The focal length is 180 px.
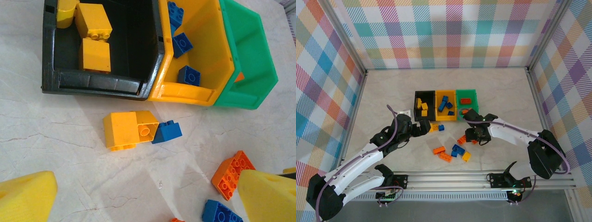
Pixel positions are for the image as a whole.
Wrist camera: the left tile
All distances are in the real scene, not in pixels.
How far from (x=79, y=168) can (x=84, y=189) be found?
0.077 feet

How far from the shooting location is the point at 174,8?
28.9 centimetres

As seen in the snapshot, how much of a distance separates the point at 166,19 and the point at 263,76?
0.23 metres

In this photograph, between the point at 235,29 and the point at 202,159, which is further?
the point at 235,29

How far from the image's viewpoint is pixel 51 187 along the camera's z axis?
3.53 inches

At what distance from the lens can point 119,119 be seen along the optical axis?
0.21m

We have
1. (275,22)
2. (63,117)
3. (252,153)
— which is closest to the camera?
(63,117)

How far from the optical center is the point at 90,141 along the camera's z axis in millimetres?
217

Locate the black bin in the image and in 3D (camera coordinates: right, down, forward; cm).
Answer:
(102, 83), at (-4.8, -3.1, 20.2)

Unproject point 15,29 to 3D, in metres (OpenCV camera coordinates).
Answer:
(-0.150, -0.096, 0.208)

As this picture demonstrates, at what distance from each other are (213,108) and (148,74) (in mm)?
177

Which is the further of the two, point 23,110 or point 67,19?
point 67,19

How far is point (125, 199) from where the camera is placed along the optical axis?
0.22 meters

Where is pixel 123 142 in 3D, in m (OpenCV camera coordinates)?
(-0.024, 0.034, 0.203)

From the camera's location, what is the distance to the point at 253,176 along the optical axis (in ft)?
0.27

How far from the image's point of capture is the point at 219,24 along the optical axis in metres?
0.28

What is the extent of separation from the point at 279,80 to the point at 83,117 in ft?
1.74

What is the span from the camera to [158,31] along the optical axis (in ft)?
0.68
